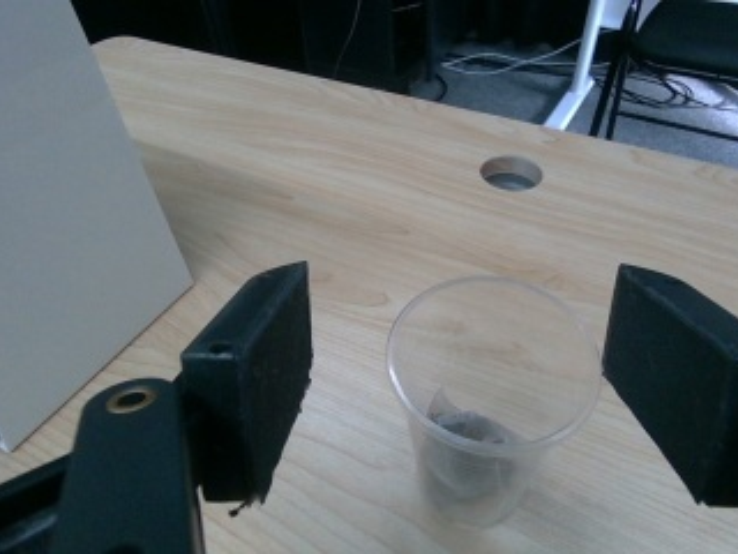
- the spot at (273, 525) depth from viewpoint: 8.6 inches.
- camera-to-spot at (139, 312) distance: 11.6 inches.
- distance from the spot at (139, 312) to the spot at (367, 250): 5.6 inches.
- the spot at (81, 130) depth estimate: 9.2 inches.
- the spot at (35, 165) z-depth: 8.7 inches.
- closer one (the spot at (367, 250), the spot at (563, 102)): The spot at (367, 250).
